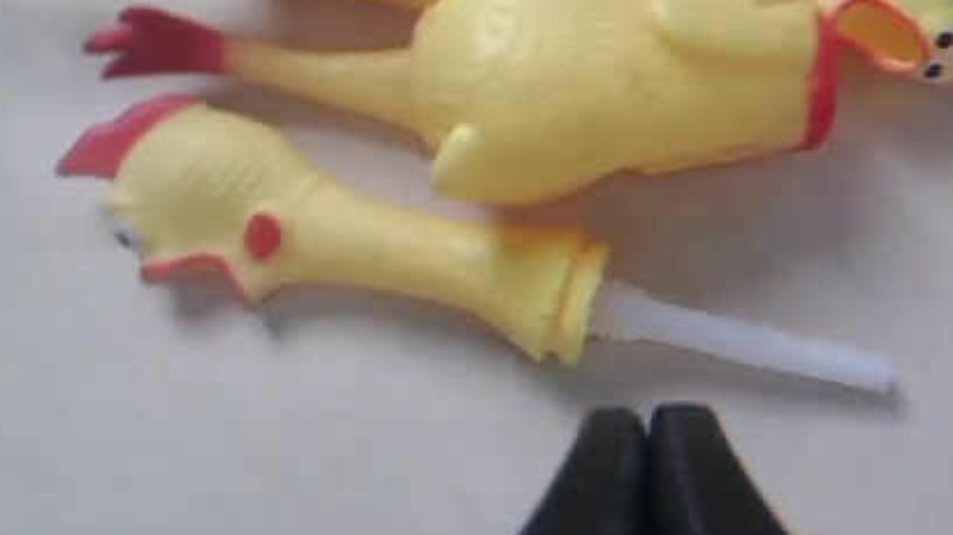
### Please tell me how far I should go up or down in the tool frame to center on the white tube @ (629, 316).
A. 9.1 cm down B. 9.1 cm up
A

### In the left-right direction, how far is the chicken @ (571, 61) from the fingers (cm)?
1.8 cm to the left.

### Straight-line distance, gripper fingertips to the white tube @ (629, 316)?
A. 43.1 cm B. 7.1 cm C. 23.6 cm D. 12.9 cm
C

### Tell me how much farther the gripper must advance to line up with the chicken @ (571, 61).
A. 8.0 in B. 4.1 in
A

